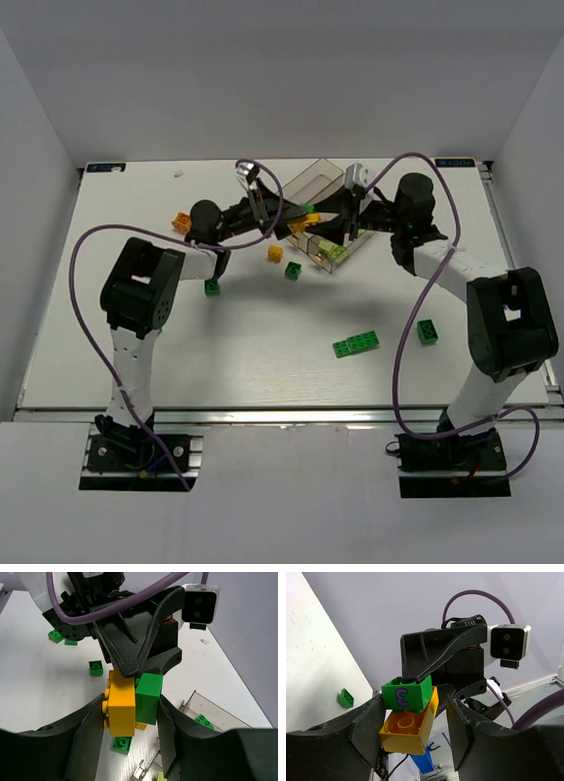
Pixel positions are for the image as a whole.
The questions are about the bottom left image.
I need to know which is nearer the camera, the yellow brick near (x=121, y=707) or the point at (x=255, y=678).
the yellow brick near (x=121, y=707)
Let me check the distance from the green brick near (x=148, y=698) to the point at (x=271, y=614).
roughly 46cm
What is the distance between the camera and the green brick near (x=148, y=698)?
roughly 13cm
